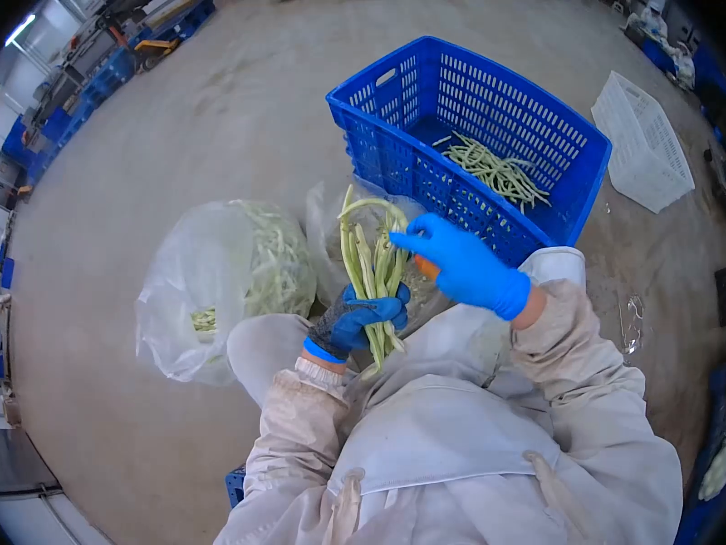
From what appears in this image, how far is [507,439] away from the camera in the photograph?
7.75 inches

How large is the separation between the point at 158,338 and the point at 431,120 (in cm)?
123.7

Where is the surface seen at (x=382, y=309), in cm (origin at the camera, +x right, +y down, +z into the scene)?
(2.3, 4.3, 32.5)

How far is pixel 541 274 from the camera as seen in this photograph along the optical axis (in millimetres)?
394

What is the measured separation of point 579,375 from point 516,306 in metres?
0.11

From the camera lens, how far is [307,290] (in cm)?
72.3

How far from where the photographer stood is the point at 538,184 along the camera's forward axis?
34.93 inches

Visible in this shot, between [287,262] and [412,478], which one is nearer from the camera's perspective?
[412,478]

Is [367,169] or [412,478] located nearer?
[412,478]

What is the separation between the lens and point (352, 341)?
0.36 metres

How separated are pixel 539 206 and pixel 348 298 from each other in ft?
3.07

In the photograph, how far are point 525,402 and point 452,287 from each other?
23.6 cm

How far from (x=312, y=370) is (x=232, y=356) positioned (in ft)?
0.55

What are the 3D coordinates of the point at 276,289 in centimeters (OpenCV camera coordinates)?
(-20.9, 4.0, 65.8)

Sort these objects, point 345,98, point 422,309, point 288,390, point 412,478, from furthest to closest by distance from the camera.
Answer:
point 422,309 → point 345,98 → point 288,390 → point 412,478

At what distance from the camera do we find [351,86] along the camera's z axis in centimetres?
64.8

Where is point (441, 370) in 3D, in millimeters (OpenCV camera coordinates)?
(138, 170, 458)

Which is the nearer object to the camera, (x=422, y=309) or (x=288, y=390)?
(x=288, y=390)

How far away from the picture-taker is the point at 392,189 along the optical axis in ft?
2.80

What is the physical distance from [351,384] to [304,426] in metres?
0.16

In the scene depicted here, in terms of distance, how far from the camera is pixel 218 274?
0.43m

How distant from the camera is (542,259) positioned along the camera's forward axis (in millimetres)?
403

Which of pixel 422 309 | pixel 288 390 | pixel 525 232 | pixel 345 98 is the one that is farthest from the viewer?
pixel 422 309
